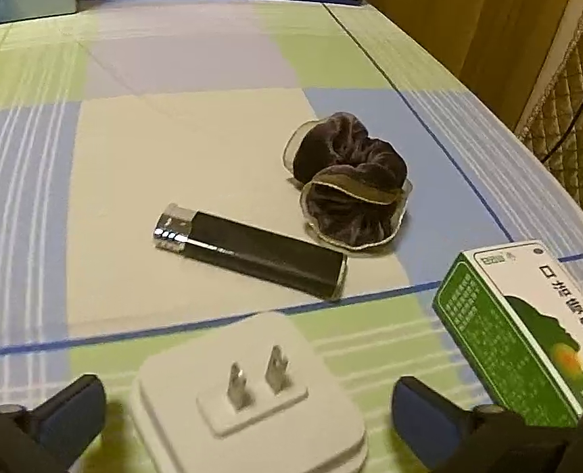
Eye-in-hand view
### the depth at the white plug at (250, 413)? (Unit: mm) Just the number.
131

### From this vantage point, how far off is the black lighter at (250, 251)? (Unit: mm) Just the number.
208

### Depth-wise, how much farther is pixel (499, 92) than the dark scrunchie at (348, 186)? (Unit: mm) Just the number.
607

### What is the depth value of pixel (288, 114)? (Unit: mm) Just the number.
307

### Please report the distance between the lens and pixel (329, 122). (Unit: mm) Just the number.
237

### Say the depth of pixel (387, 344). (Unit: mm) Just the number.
198

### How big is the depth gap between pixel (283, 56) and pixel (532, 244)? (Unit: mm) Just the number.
156

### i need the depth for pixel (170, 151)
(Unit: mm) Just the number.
262

